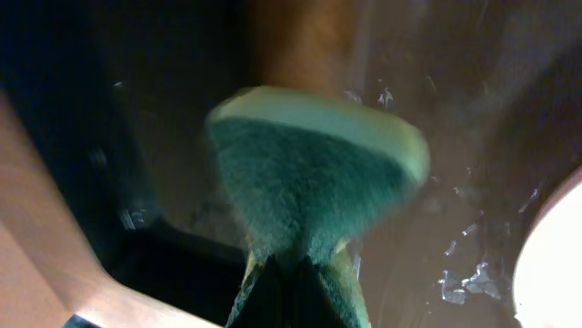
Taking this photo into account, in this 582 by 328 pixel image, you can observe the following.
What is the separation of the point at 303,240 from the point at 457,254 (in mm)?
124

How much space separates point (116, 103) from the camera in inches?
8.62

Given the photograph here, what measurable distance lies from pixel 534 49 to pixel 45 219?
20.86 inches

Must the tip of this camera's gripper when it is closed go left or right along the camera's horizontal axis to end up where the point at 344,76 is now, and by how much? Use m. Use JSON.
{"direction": "right", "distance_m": 0.026}

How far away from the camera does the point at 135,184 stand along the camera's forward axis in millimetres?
265

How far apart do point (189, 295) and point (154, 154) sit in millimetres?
134

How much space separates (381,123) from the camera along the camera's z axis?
143 millimetres

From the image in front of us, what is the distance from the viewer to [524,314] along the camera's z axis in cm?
16.6

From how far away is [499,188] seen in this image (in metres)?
0.14

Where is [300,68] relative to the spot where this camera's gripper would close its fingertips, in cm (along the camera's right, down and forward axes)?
(0.5, -8.2, 5.4)

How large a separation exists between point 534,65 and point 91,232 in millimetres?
339

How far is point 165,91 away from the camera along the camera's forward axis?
0.634ft

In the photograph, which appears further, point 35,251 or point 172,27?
point 35,251

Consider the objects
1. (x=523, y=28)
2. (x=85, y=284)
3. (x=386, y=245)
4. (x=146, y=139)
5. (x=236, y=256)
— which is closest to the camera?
(x=523, y=28)

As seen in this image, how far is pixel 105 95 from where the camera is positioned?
21.9 centimetres

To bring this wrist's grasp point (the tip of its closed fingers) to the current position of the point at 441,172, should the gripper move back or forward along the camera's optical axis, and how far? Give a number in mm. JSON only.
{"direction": "forward", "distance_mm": 51}

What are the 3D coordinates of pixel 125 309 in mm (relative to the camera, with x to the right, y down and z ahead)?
(-259, 226, 456)

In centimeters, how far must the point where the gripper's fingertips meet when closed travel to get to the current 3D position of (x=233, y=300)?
19.2

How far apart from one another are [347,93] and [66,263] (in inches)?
20.53

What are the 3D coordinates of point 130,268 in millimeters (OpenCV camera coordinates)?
(-166, 107, 302)

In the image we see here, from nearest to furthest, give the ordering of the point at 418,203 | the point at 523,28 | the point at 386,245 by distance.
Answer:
the point at 523,28, the point at 418,203, the point at 386,245

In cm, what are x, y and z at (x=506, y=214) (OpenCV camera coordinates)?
(10.6, 2.4, 14.3)

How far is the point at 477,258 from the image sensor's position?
0.532 feet

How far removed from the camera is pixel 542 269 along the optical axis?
0.15 metres

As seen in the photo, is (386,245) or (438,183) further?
(386,245)

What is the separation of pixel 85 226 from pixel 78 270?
0.25 m

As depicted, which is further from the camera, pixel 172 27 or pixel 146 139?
pixel 146 139
